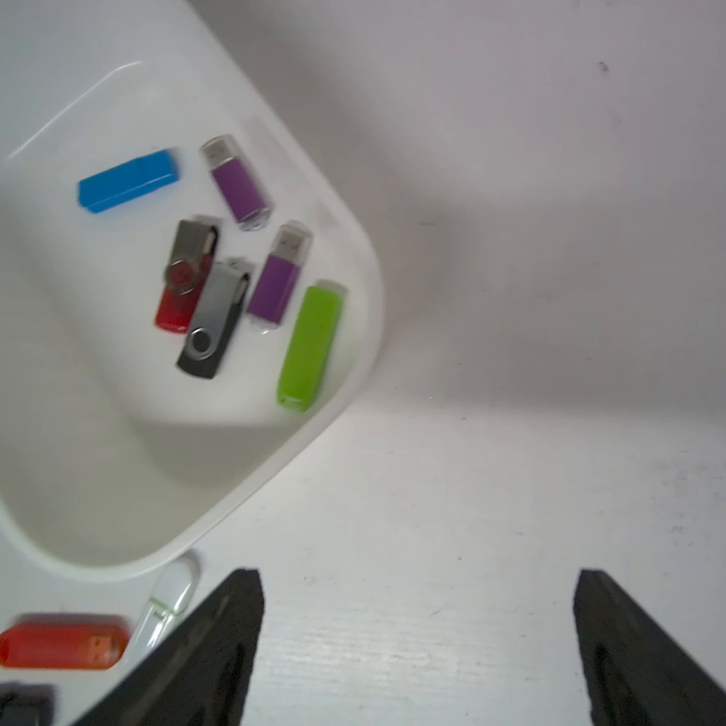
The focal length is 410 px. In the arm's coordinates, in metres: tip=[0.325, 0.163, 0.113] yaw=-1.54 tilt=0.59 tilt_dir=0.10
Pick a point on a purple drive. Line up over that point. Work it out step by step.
Purple drive: at (292, 243)
Spot straight below the gripper: (418, 500)
Gap right in the picture ≈ -0.065 m
Gap up in the picture ≈ 0.121 m
Picture right, in the arm's axes = (cos(yaw), sin(yaw)) = (cos(-1.54), sin(-1.54)) = (0.031, -1.000)
Picture up, in the arm's axes = (-sin(yaw), cos(yaw)) = (1.000, 0.031)
Move = gap right × picture right + gap up × picture up = -0.065 × (0.031, -1.000) + 0.121 × (1.000, 0.031) = (0.119, 0.069) m
Target = tip + move = (0.325, 0.163) + (0.119, 0.069) = (0.444, 0.232) m
Distance to move = √(0.119² + 0.069²) = 0.138 m
Lined up to begin with (within 0.02 m)? 0.138 ≥ 0.02, so no
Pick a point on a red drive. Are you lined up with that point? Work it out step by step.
Red drive: at (191, 258)
Spot straight below the gripper: (418, 500)
Gap right in the picture ≈ -0.115 m
Gap up in the picture ≈ 0.112 m
Picture right, in the arm's axes = (cos(yaw), sin(yaw)) = (cos(-1.54), sin(-1.54)) = (0.031, -1.000)
Picture up, in the arm's axes = (-sin(yaw), cos(yaw)) = (1.000, 0.031)
Move = gap right × picture right + gap up × picture up = -0.115 × (0.031, -1.000) + 0.112 × (1.000, 0.031) = (0.108, 0.118) m
Target = tip + move = (0.325, 0.163) + (0.108, 0.118) = (0.433, 0.281) m
Distance to move = √(0.108² + 0.118²) = 0.160 m
Lined up (within 0.02 m)? 0.160 ≥ 0.02, so no
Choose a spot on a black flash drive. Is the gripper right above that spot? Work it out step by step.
Black flash drive: at (223, 293)
Spot straight below the gripper: (418, 500)
Gap right in the picture ≈ -0.098 m
Gap up in the picture ≈ 0.095 m
Picture right, in the arm's axes = (cos(yaw), sin(yaw)) = (cos(-1.54), sin(-1.54)) = (0.031, -1.000)
Picture up, in the arm's axes = (-sin(yaw), cos(yaw)) = (1.000, 0.031)
Move = gap right × picture right + gap up × picture up = -0.098 × (0.031, -1.000) + 0.095 × (1.000, 0.031) = (0.092, 0.101) m
Target = tip + move = (0.325, 0.163) + (0.092, 0.101) = (0.417, 0.264) m
Distance to move = √(0.092² + 0.101²) = 0.137 m
Lined up (within 0.02 m)? 0.137 ≥ 0.02, so no
